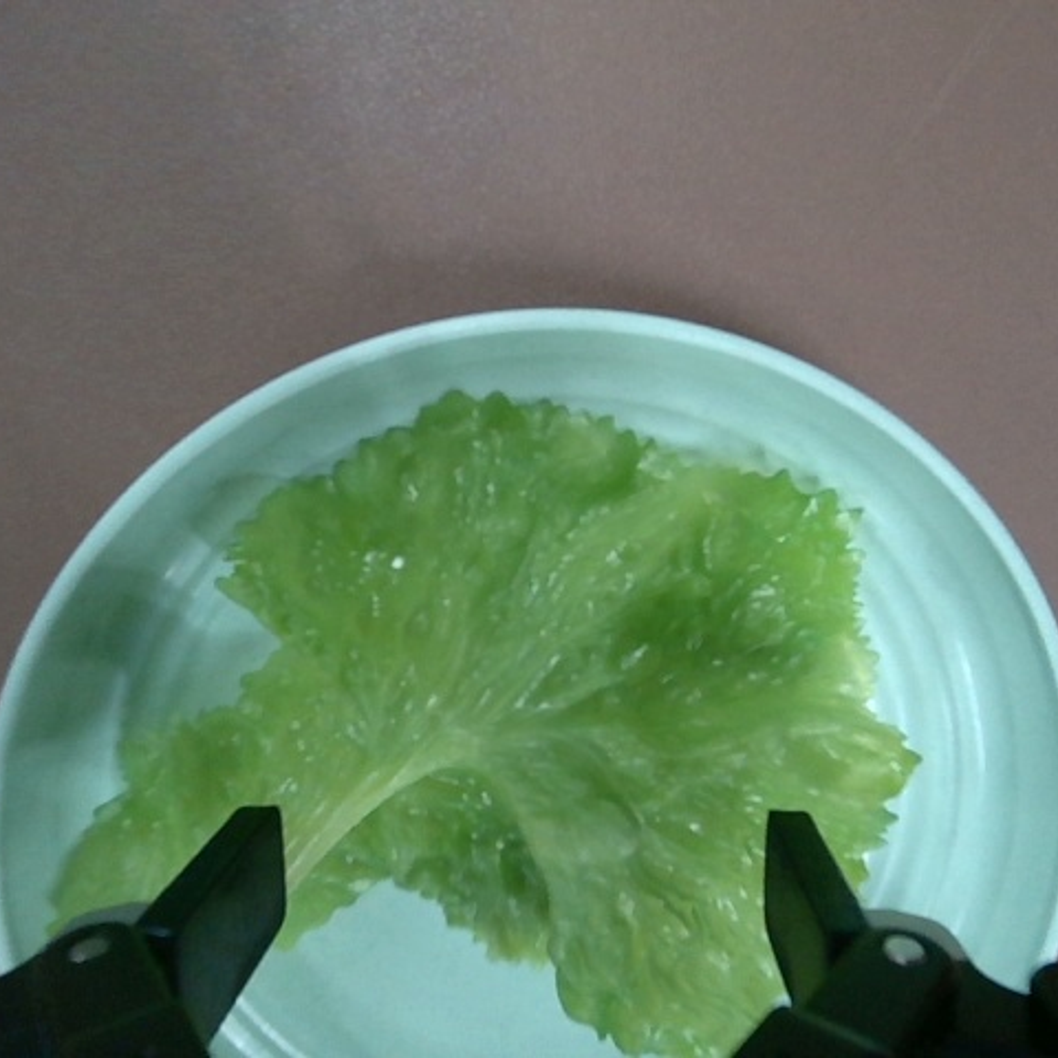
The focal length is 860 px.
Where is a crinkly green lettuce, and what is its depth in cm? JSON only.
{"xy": [574, 649], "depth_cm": 15.1}
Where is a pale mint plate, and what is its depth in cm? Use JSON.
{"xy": [133, 640], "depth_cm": 15.1}
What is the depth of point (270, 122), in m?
0.151
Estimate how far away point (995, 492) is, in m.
0.177
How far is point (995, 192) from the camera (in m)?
0.166
